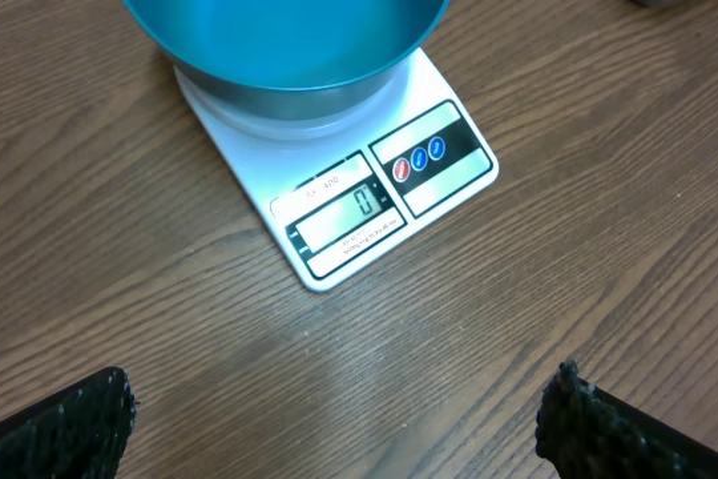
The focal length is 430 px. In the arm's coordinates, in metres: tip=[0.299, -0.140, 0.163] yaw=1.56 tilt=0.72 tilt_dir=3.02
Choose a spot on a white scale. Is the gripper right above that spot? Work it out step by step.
White scale: at (353, 177)
Where the gripper would land: (315, 368)
Offset right in the picture ≈ 0.020 m
Offset up in the picture ≈ 0.114 m
Picture right, in the arm's axes = (cos(yaw), sin(yaw)) = (cos(1.56), sin(1.56)) = (0.011, 1.000)
Picture up, in the arm's axes = (-sin(yaw), cos(yaw)) = (-1.000, 0.011)
Move = offset right × picture right + offset up × picture up = 0.020 × (0.011, 1.000) + 0.114 × (-1.000, 0.011) = (-0.114, 0.021) m
Target = tip + move = (0.299, -0.140) + (-0.114, 0.021) = (0.185, -0.119) m
Length of the move = √((-0.114)² + 0.021²) = 0.116 m
Lined up (within 0.02 m)? 0.116 ≥ 0.02, so no
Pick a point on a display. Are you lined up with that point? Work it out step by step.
Display: at (357, 206)
Where the gripper would land: (315, 368)
Offset right in the picture ≈ 0.022 m
Offset up in the picture ≈ 0.096 m
Picture right, in the arm's axes = (cos(yaw), sin(yaw)) = (cos(1.56), sin(1.56)) = (0.011, 1.000)
Picture up, in the arm's axes = (-sin(yaw), cos(yaw)) = (-1.000, 0.011)
Move = offset right × picture right + offset up × picture up = 0.022 × (0.011, 1.000) + 0.096 × (-1.000, 0.011) = (-0.096, 0.023) m
Target = tip + move = (0.299, -0.140) + (-0.096, 0.023) = (0.203, -0.117) m
Length of the move = √((-0.096)² + 0.023²) = 0.099 m
Lined up (within 0.02 m)? 0.099 ≥ 0.02, so no
